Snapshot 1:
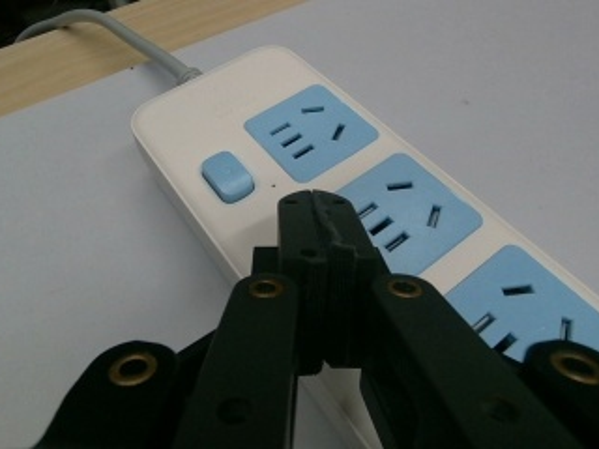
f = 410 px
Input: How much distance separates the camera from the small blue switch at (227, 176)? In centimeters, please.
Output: Roughly 12.4 cm.
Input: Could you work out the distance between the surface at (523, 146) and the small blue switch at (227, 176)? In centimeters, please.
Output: Roughly 12.2 cm.
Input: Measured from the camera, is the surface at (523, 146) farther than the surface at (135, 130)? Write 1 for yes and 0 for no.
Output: 1
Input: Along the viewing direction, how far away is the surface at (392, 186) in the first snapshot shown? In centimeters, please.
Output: Roughly 12.4 cm.
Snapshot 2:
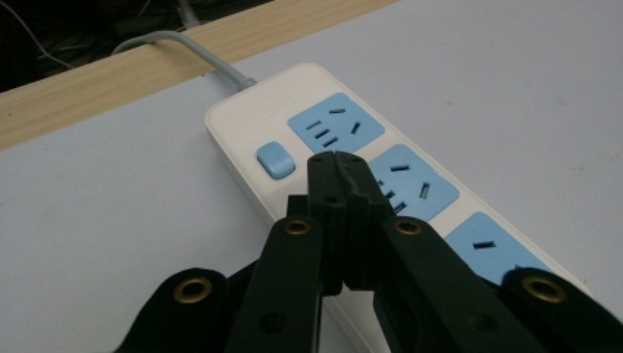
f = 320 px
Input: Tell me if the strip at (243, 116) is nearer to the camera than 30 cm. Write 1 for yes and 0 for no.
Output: 1
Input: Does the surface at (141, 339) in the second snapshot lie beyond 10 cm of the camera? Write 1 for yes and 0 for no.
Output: 0
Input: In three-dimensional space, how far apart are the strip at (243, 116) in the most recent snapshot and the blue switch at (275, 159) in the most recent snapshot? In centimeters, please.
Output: Roughly 3.3 cm.
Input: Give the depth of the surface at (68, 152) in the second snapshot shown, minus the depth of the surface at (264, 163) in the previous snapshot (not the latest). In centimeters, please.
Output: 5.7 cm.
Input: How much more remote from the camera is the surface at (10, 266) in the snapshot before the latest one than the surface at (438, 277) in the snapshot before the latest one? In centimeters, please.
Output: Roughly 3.7 cm.
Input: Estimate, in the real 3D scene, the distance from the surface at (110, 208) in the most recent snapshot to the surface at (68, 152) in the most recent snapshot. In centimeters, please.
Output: Roughly 5.5 cm.
